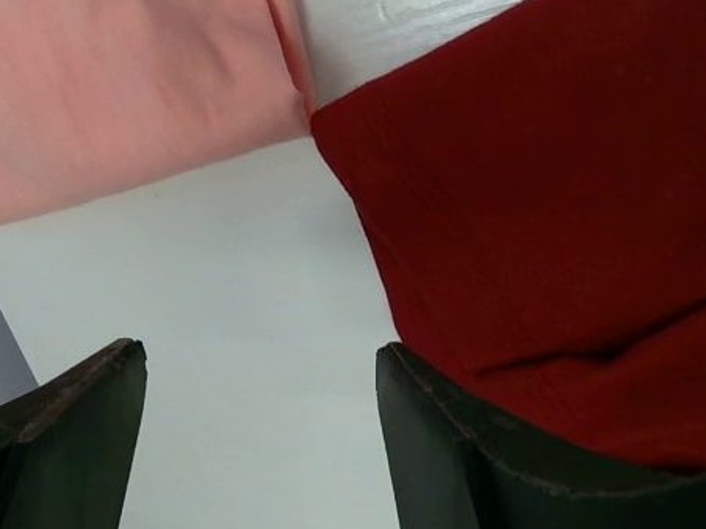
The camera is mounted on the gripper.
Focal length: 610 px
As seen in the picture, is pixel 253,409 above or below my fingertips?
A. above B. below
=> B
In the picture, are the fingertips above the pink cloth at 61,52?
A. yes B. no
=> B
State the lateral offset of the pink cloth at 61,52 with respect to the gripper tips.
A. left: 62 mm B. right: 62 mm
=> A
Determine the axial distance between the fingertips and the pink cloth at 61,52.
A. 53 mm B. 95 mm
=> B
